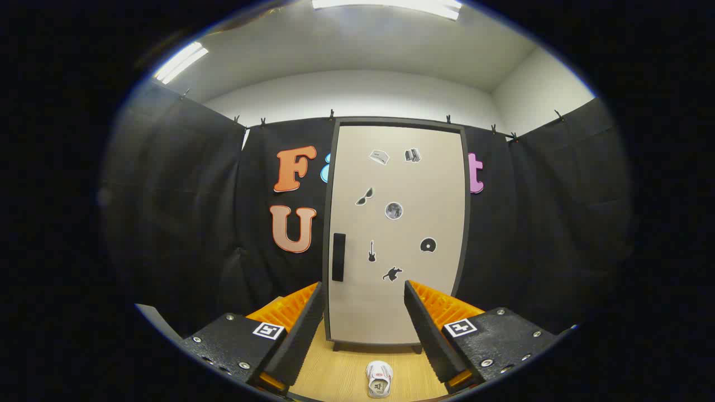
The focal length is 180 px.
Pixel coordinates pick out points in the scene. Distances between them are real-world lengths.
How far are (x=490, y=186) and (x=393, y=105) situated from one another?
3.279 feet

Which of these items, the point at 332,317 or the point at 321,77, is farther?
the point at 321,77

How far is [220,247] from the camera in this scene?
87.3 centimetres

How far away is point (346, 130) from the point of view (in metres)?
0.47

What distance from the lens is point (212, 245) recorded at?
81.9cm

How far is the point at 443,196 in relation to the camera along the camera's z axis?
429 millimetres

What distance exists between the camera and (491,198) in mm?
984

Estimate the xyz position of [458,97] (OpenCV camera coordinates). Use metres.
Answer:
(0.898, -1.191, 1.225)

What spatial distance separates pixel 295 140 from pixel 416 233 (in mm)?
1062

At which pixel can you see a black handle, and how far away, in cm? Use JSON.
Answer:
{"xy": [338, 257], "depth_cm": 44.6}

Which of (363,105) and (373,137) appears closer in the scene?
(373,137)

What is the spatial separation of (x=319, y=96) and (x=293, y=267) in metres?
1.48

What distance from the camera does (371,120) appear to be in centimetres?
46.5

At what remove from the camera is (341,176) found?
1.528 feet

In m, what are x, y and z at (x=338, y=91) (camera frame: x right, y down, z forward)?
(-0.197, -1.124, 1.223)

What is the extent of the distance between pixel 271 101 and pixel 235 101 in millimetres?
613

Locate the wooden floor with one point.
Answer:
(340,374)

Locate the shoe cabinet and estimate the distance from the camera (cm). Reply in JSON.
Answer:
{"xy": [397, 234], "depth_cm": 44.0}

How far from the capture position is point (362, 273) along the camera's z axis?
1.468 feet

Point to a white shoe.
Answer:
(379, 378)

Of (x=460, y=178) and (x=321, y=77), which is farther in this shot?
(x=321, y=77)
